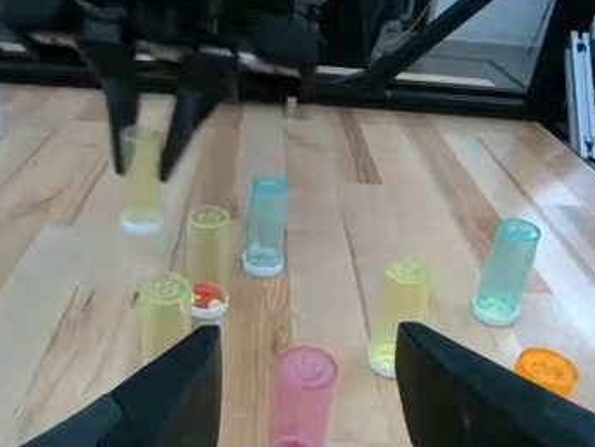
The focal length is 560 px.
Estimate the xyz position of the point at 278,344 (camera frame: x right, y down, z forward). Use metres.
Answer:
(-0.011, 0.067, 0.306)

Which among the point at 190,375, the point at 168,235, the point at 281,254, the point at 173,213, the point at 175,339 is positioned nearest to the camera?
the point at 190,375

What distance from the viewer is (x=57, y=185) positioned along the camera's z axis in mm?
441

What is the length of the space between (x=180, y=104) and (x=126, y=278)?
0.11 m

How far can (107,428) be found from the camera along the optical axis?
2.49 inches

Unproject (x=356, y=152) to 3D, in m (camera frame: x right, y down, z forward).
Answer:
(0.057, -0.069, 0.564)

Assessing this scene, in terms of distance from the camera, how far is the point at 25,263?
34.4 cm

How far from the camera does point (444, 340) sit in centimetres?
9.6

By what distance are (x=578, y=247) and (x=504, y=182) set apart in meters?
0.11

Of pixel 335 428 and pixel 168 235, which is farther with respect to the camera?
pixel 168 235

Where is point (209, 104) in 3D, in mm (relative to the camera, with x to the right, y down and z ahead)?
(-54, -73, 344)

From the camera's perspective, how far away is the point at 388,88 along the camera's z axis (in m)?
0.70

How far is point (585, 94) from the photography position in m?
0.64

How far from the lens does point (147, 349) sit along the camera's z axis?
0.826 ft

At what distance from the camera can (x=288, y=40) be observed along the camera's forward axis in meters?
0.32

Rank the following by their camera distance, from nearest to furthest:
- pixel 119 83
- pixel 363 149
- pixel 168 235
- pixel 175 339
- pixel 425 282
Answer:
pixel 175 339
pixel 425 282
pixel 119 83
pixel 168 235
pixel 363 149

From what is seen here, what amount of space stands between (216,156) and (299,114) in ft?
0.52

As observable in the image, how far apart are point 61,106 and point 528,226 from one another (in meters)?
0.49

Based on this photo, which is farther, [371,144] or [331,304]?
[371,144]

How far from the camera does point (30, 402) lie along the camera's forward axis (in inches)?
9.79

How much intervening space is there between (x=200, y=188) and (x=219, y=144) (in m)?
0.10

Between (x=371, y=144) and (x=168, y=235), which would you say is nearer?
(x=168, y=235)
